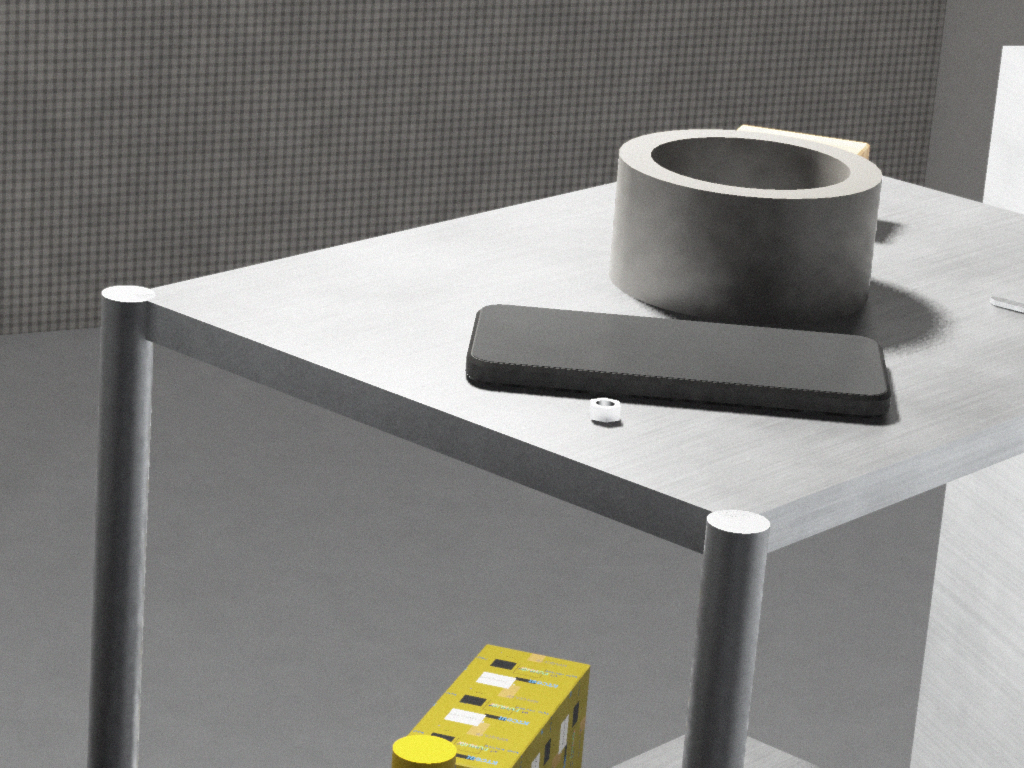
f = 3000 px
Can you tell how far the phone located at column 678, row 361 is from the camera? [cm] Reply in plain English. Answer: It's 103.1 centimeters away.
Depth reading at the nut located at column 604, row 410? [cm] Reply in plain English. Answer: I'd say 98.9 centimeters.
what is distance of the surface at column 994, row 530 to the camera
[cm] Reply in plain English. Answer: Somewhere near 183.6 centimeters.
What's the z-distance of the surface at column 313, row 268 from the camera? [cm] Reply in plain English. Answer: Roughly 113.2 centimeters from the viewpoint.
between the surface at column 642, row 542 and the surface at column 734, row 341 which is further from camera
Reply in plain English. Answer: The farther one is the surface at column 642, row 542.
